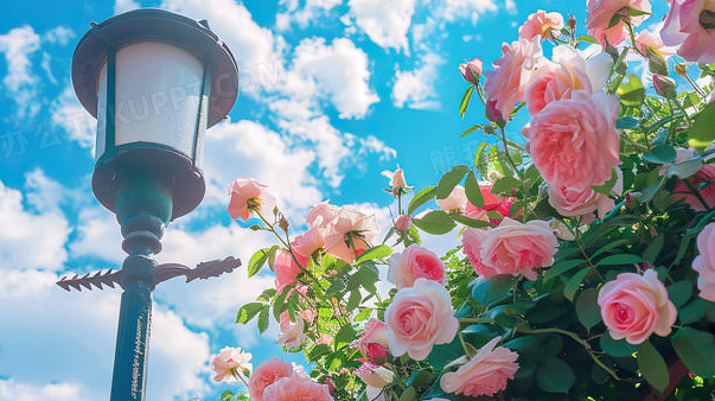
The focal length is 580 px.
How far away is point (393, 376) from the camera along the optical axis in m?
0.98

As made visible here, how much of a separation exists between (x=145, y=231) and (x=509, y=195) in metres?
1.62

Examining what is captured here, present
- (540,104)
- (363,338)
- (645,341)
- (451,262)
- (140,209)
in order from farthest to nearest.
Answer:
(140,209) → (451,262) → (363,338) → (540,104) → (645,341)

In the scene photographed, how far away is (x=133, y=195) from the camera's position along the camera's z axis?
225 cm

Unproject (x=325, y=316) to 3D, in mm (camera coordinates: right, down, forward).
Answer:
(-81, 291, 1444)

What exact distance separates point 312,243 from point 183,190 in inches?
53.7

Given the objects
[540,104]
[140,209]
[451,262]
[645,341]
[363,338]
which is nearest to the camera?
[645,341]

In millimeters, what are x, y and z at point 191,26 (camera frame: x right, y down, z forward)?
(-747, -780, 2611)

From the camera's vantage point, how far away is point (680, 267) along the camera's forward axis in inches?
32.1

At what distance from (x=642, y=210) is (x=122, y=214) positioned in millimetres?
1930

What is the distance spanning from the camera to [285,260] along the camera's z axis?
1312 mm

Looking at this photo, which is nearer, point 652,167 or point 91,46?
point 652,167

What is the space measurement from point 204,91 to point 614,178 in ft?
7.27

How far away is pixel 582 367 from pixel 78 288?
2137 mm

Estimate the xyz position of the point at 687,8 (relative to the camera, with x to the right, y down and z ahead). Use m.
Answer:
(0.44, -0.26, 0.80)

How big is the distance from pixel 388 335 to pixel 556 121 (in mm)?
369

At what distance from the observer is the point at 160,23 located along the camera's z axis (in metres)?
2.53

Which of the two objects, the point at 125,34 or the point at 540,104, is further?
the point at 125,34

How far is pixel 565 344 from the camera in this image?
87 cm

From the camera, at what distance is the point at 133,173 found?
2.30 metres

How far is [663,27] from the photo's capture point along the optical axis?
2.72 feet

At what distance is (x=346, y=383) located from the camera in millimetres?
1386

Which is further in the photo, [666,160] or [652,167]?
[652,167]
